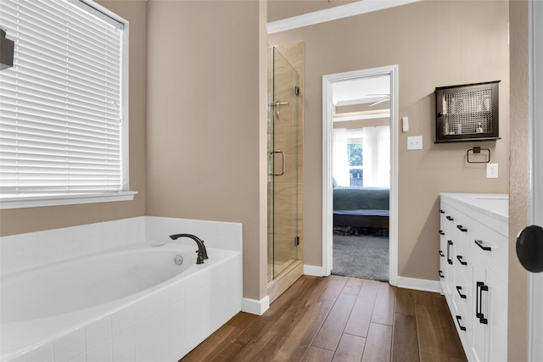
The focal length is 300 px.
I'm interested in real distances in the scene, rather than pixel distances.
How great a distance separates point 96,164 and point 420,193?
8.90ft

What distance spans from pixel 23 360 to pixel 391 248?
106 inches

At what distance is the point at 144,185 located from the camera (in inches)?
104

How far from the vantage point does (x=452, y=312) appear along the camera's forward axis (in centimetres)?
205

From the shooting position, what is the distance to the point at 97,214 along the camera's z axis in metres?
2.23

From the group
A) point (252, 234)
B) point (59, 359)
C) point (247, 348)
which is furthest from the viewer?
point (252, 234)

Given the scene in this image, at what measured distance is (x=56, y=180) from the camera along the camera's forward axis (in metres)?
1.96

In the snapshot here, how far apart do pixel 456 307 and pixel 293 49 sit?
2.74 meters

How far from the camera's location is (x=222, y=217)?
7.64ft

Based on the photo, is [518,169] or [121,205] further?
[121,205]

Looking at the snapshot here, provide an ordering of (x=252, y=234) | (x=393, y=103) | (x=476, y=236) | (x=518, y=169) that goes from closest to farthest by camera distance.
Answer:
1. (x=518, y=169)
2. (x=476, y=236)
3. (x=252, y=234)
4. (x=393, y=103)

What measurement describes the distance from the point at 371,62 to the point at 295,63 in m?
0.77

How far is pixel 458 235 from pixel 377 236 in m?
3.35

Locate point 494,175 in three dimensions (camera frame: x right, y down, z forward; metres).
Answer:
(1.87, -0.05, 2.54)

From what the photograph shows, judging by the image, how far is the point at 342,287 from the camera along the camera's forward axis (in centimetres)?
277

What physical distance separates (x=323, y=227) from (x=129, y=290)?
72.7 inches

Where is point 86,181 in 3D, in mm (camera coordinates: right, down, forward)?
(-1326, 6, 2156)

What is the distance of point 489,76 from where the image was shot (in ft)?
8.32

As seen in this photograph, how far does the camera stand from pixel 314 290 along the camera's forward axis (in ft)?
8.93

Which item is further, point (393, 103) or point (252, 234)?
point (393, 103)

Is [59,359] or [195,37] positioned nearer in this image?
[59,359]

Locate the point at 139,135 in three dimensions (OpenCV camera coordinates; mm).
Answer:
(-1133, -394, 2590)

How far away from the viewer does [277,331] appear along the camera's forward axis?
1966 millimetres
